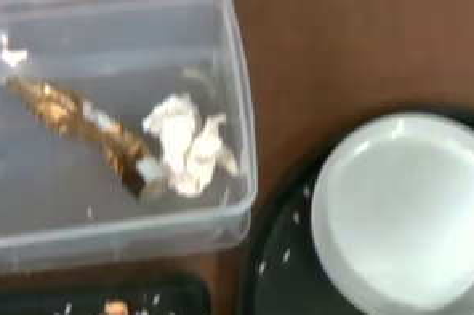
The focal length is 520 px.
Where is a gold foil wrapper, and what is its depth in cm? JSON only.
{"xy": [69, 114], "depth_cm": 44.2}
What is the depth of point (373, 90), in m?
0.50
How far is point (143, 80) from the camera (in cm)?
48.1
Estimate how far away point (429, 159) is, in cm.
46.7
